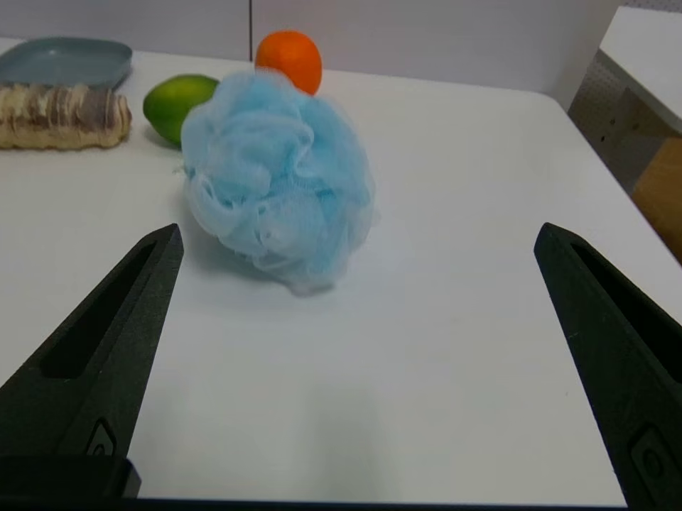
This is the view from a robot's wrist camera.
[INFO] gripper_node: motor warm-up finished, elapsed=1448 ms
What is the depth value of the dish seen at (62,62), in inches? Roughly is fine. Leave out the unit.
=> 21
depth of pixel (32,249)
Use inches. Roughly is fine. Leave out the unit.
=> 13
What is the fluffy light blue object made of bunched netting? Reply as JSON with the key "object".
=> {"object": "bath pouf"}
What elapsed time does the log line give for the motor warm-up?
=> 1448 ms
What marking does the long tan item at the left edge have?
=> Dark brown stripes
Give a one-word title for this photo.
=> Tabletop
